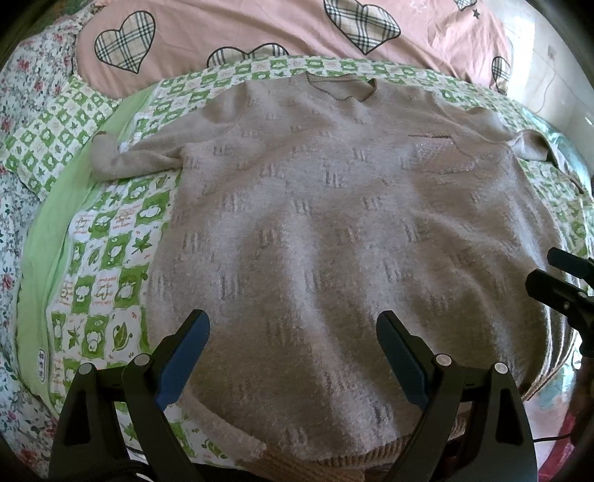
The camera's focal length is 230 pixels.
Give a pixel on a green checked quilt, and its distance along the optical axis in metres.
(x=108, y=237), 0.21 m
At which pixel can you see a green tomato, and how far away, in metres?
I don't see any green tomato in this image.
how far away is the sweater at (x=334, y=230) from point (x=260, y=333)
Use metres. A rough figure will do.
Straight line: 0.10 m.
